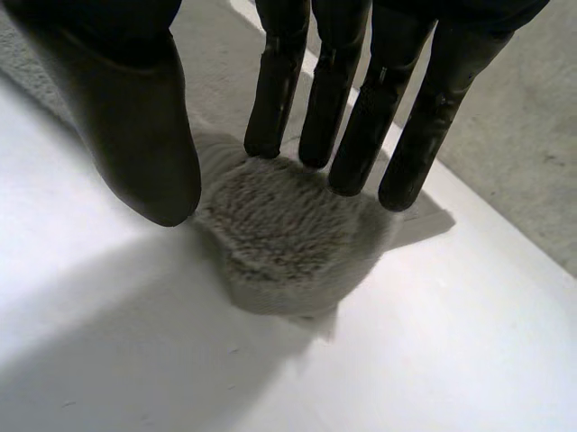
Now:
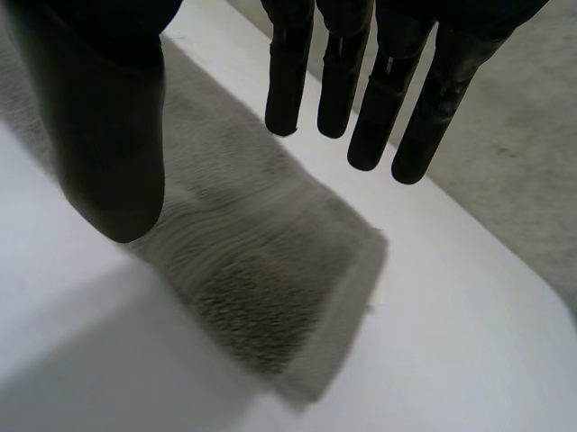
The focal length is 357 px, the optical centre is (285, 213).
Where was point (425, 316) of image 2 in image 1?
[474, 334]
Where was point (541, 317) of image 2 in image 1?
out of view
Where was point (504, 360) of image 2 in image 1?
[560, 384]
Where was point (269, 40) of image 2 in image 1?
hidden
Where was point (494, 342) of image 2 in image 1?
[548, 363]
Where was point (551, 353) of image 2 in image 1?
out of view
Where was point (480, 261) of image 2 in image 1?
[526, 275]
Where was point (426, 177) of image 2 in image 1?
[466, 186]
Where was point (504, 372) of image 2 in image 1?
[562, 397]
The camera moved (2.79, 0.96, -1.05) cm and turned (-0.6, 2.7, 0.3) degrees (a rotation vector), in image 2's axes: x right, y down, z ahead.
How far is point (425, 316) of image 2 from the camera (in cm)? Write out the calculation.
Match in image 1: (474, 334)
Lens distortion: small
Without the rotation = (474, 334) rotated by (0.6, -2.7, -0.3) degrees = (453, 326)
Parallax in x = 453 - 425 = 28 px
Pixels from centre = 453 - 285 = 168 px
Depth = (focal length * move right - pixels from centre * move ahead) / parallax = (357 * 2.79 - 168 * (-1.05)) / 28 = (996.03 - (-176.4)) / 28 = 1172.43 / 28 = 41.9 cm
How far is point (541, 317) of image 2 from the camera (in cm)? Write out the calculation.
Match in image 1: out of view, so can't triangulate
Depth: about 50.6 cm
